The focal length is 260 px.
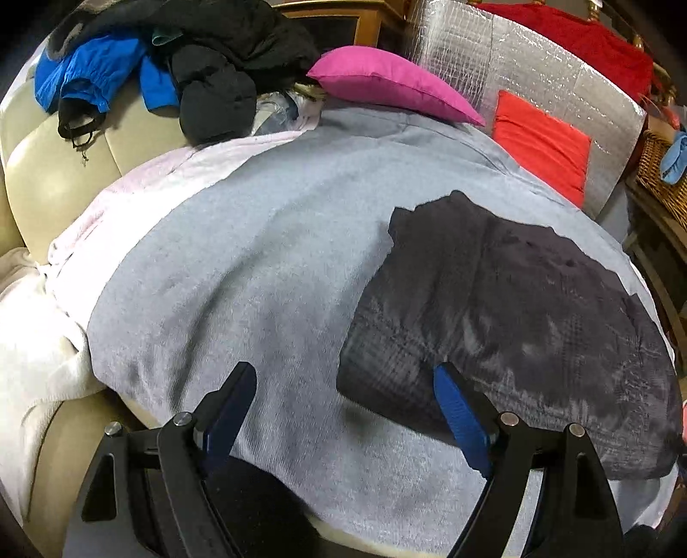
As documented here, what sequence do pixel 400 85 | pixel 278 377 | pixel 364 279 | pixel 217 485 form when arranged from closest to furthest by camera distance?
pixel 217 485, pixel 278 377, pixel 364 279, pixel 400 85

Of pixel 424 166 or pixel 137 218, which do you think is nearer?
pixel 137 218

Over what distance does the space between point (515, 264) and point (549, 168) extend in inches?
28.67

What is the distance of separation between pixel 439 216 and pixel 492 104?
89.8 centimetres

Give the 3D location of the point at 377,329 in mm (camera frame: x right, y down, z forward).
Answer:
(18, 20, 138)

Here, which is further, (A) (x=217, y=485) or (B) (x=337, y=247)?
(B) (x=337, y=247)

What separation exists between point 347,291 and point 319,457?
4.94 inches

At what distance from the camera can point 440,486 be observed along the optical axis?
12.5 centimetres

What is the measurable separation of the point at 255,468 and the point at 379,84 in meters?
0.584

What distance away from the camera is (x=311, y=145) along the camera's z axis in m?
0.410

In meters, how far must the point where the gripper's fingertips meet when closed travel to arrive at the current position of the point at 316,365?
0.045

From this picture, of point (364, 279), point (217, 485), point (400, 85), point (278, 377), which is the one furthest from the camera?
point (400, 85)

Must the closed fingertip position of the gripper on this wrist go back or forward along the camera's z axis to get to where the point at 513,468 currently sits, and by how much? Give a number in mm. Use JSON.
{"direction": "back", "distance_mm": 85}

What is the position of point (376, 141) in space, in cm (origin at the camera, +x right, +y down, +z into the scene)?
(6.4, -29.0, 44.3)

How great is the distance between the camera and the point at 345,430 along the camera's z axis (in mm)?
145

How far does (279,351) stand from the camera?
172 mm

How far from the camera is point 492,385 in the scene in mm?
121

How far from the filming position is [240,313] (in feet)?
0.609

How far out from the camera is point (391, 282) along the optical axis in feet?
0.506

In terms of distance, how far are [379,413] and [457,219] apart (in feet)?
0.581

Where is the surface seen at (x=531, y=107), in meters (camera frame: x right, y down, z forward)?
(0.650, -0.636, 0.549)

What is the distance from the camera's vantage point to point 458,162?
45.4 centimetres

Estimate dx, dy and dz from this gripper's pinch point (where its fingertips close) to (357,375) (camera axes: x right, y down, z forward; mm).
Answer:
(8, 10, 5)

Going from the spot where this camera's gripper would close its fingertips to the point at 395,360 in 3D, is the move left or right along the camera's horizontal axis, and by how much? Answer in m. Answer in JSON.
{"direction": "right", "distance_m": 0.028}

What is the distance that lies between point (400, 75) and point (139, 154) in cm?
50.7

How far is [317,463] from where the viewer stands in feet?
0.432
